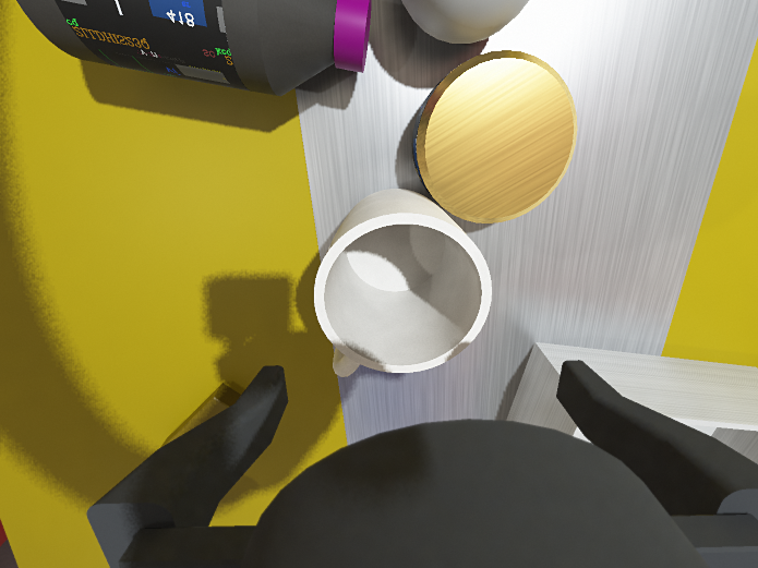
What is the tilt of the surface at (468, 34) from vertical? Approx. 12°.
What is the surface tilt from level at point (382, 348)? Approx. 90°.
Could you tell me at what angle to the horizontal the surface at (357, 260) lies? Approx. 1°.
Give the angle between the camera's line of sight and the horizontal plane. Approx. 66°.
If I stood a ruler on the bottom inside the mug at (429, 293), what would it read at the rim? Approx. 8 cm.
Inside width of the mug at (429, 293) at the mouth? Approx. 7 cm.
